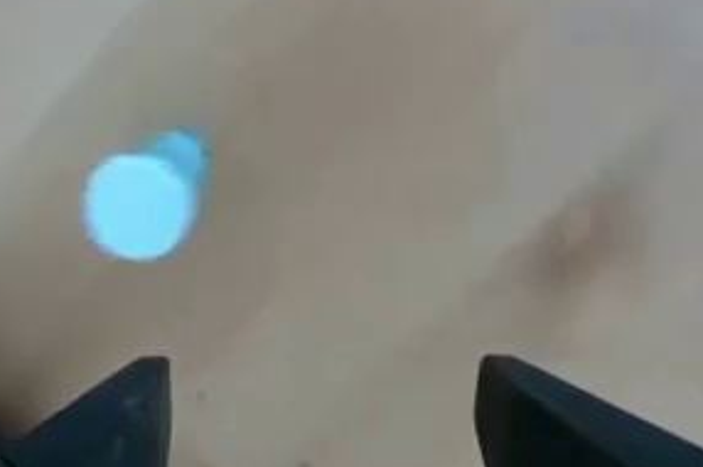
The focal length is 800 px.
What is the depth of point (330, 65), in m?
0.247
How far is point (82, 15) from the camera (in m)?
0.246
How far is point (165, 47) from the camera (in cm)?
24.8
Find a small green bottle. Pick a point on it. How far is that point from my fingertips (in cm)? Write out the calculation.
Where the fingertips would meet: at (315, 401), depth ≈ 11.0 cm
Small green bottle: at (141, 205), depth ≈ 20.5 cm
Ahead = object depth − fingertip depth = 20.5 − 11.0 = 9.5 cm
Right of the fingertips ≈ -3.6 cm
Down from the fingertips ≈ -3.4 cm
Straight-line distance = √(ahead² + right² + down²) = √(9.5² + (-3.6)² + (-3.4)²) = 10.7 cm
